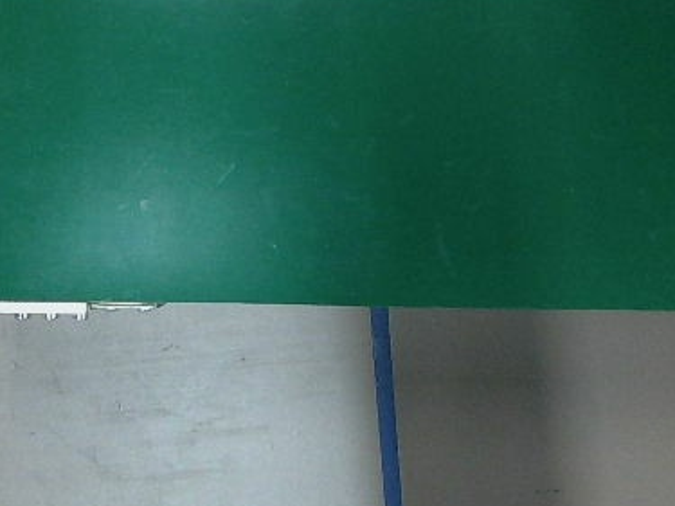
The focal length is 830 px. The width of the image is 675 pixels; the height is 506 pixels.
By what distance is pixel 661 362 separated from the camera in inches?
18.53

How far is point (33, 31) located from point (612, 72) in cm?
27.5

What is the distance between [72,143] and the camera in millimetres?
394

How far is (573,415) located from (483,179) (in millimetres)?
160

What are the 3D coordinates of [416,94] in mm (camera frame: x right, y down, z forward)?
(37, -75, 395)

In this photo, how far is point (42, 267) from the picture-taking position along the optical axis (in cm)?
39.6

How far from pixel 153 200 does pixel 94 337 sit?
11.7 cm

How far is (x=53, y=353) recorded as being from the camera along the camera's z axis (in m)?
0.471

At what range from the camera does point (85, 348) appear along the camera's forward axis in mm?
471

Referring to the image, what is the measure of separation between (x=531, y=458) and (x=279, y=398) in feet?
0.479

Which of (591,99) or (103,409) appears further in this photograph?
(103,409)

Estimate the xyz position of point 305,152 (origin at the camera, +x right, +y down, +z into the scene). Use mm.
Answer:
(-16, -48, 395)

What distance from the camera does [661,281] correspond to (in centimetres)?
39.9

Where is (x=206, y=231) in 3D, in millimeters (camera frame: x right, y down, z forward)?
(-63, -10, 396)

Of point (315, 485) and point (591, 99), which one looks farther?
point (315, 485)

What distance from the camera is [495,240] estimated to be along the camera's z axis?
397mm

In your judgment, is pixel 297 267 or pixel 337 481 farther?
pixel 337 481

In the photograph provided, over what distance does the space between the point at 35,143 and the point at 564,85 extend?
0.832 feet

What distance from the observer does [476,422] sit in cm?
47.3

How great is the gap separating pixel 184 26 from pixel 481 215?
0.167m

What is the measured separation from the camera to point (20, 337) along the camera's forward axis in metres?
0.471
